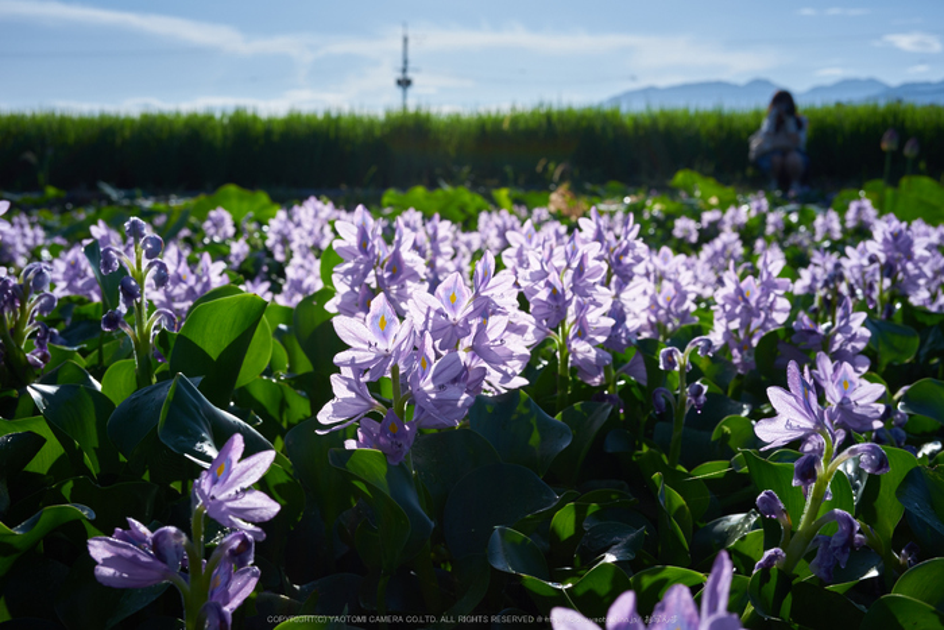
[request] What depth would a depth sensor at the camera report for the green leaf at pixel (389, 502) in cm? Number only.
[reply] 71.7
[request] Give the 3D distance separating the thick green stem at pixel (811, 513) and the green leaf at pixel (389, 502). Use cm. Number only.
[reply] 27.8
[request] What's the depth of the purple water hyacinth flower at pixel (233, 489) in this frame in cm? Number only.
[reply] 59.2
[request] Need to know the nearer one: the thick green stem at pixel (811, 513) or the green flower stalk at pixel (136, 294).
[reply] thick green stem
[request] Tell me the distance from the camera to the water hyacinth blossom cluster at pixel (821, 457). Use cm. Number only.
[reply] 75.8
